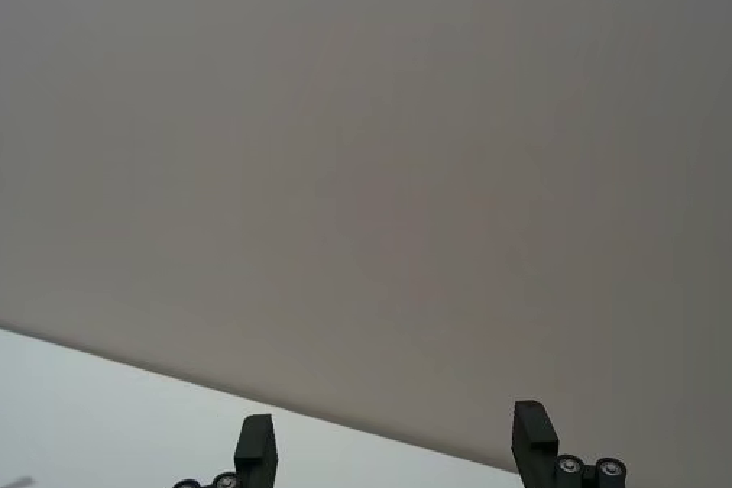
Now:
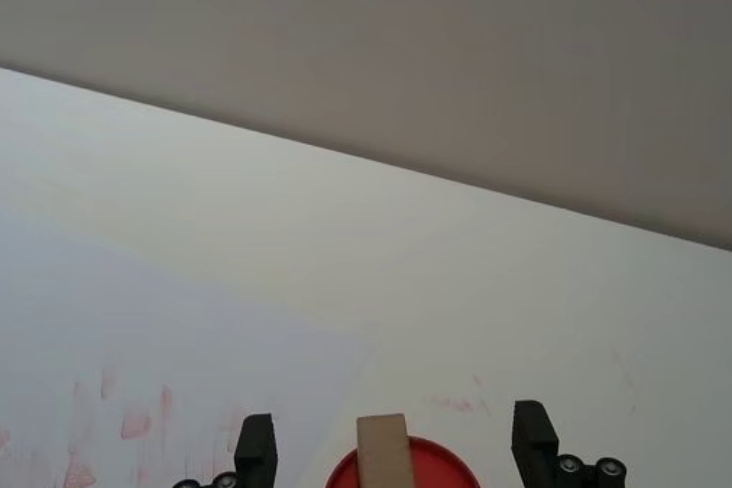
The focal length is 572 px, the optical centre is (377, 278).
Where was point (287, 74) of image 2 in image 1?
[335, 370]
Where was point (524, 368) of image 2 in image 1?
out of view
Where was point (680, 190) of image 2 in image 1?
[692, 480]
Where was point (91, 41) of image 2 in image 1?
[166, 335]
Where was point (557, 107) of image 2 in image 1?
[573, 409]
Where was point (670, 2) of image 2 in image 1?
[657, 341]
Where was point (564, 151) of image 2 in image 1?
[583, 443]
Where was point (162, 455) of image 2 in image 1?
out of view
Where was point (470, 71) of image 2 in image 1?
[495, 378]
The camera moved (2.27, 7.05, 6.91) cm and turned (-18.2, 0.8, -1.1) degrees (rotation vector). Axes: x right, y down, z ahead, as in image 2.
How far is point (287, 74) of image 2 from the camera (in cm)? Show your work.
Match in image 1: (335, 370)
Lens distortion: small
With the camera's turn undone = (335, 370) rotated by (18.2, -0.8, 1.1) degrees = (327, 186)
Parallax in y = 186 - 74 = 112 px
Pixels from centre = 186 - 278 = -92 px
Depth = (focal length * move down - pixels from centre * move ahead) / parallax = (572 * 7.05 - (-92) * 6.91) / 112 = (4032.6 - (-635.72)) / 112 = 4668.32 / 112 = 41.7 cm
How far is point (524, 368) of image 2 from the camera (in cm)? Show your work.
Match in image 1: out of view, so can't triangulate
Estimated depth ~ 29.1 cm
